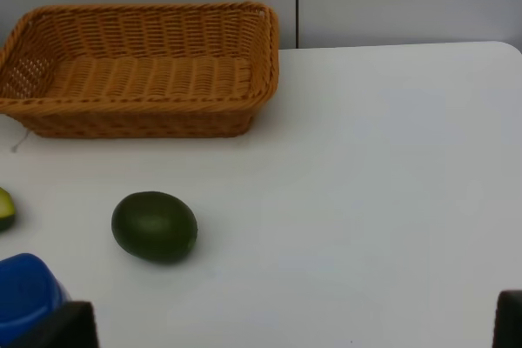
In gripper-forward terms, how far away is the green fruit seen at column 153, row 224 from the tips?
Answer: 29 centimetres
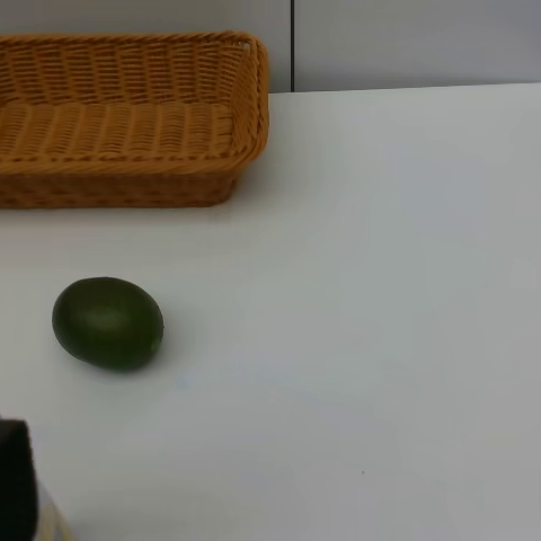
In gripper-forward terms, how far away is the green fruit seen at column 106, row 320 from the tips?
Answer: 29 centimetres
